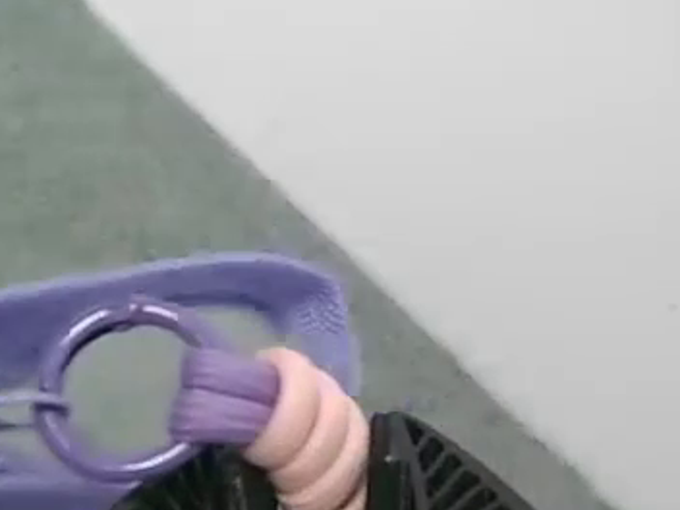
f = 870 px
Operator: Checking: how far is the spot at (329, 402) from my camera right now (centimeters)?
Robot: 11.7
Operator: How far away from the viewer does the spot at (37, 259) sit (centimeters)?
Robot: 40.6
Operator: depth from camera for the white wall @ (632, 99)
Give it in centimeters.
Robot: 42.2
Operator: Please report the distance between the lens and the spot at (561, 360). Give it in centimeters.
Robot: 49.7
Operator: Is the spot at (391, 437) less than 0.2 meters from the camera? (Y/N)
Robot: Y
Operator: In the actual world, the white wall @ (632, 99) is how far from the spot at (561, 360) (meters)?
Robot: 0.157
